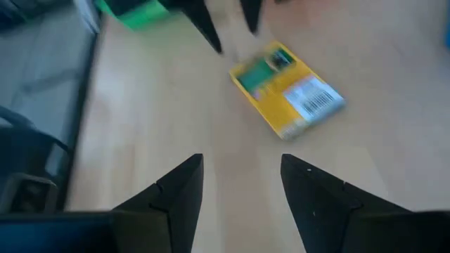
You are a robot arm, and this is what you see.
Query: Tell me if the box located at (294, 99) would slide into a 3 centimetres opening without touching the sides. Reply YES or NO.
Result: NO
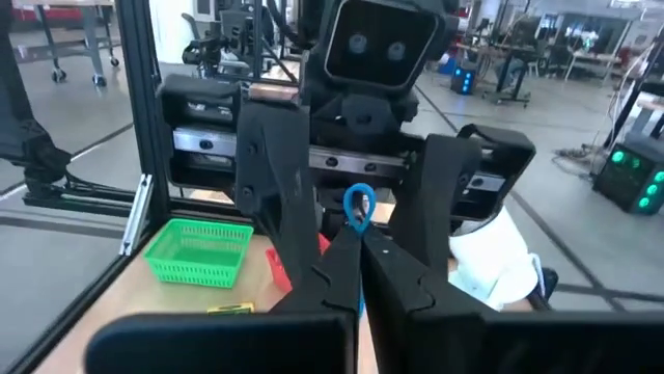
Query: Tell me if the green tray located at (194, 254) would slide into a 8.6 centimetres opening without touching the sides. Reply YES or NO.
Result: NO
